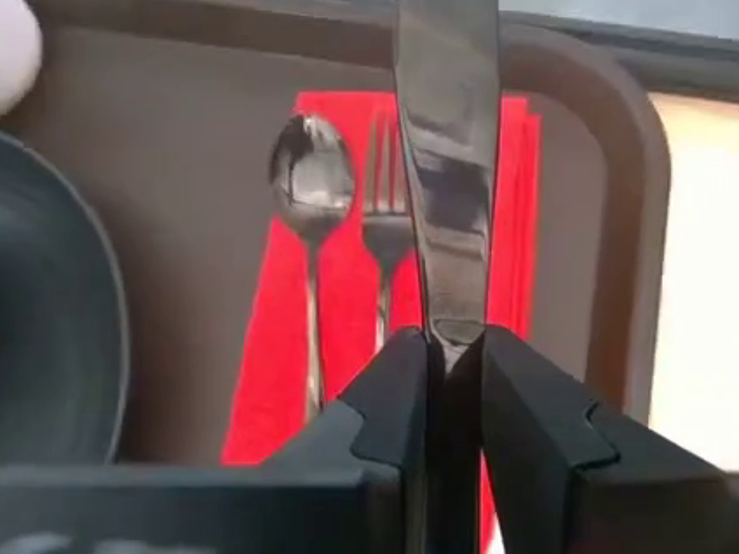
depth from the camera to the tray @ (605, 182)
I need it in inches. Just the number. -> 9.4
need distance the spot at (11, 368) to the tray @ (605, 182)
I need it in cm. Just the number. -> 27.1
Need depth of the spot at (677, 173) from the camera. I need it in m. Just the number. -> 0.252
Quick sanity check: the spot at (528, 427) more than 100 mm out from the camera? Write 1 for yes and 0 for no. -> 0
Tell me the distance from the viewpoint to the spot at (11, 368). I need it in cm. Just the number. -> 25.3
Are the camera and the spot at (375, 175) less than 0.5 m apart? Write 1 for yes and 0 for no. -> 1
